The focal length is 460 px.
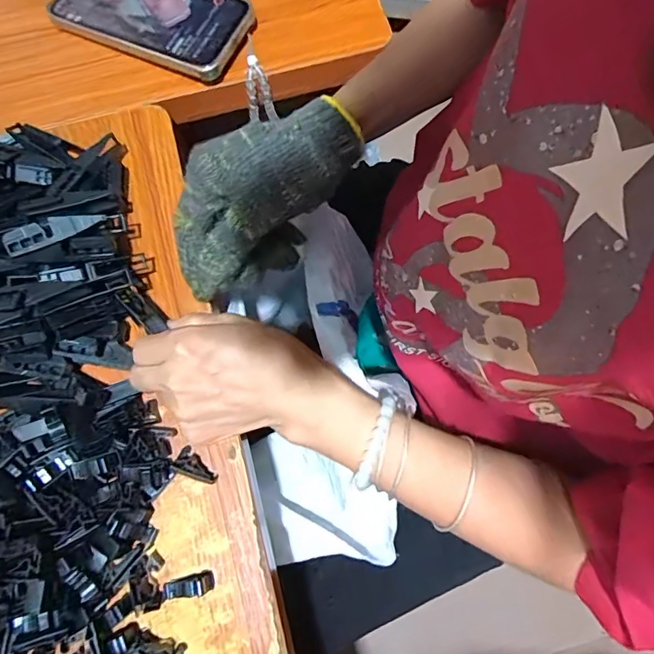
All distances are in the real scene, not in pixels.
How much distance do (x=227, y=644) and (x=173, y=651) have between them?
0.104 feet

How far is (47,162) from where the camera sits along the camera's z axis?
33.3cm

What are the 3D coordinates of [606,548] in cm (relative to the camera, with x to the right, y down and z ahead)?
(13.6, 10.8, 22.2)

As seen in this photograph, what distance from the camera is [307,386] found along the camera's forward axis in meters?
0.263

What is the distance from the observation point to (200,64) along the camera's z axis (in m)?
0.366

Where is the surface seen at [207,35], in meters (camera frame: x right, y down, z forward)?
(-0.098, -0.239, 0.374)

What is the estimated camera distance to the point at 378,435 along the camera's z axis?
26.3cm

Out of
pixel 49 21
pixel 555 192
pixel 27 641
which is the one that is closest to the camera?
pixel 555 192

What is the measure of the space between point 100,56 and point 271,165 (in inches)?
9.73

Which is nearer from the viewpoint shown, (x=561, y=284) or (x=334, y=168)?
(x=561, y=284)

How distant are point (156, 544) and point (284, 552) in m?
0.131

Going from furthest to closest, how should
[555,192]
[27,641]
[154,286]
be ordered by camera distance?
[154,286]
[27,641]
[555,192]

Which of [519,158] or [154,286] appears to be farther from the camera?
[154,286]

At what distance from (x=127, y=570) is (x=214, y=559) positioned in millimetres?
52

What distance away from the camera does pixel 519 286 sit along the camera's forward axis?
184mm

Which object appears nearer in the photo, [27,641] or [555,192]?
[555,192]

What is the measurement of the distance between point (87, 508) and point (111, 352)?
0.324ft

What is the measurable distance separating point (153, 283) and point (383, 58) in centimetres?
22.1

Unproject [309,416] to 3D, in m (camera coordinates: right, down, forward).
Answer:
(-0.010, 0.053, 0.267)

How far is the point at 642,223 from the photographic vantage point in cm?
13.0

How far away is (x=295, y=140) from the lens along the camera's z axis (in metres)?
0.267

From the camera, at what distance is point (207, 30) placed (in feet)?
1.230

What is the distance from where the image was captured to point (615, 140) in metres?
0.141
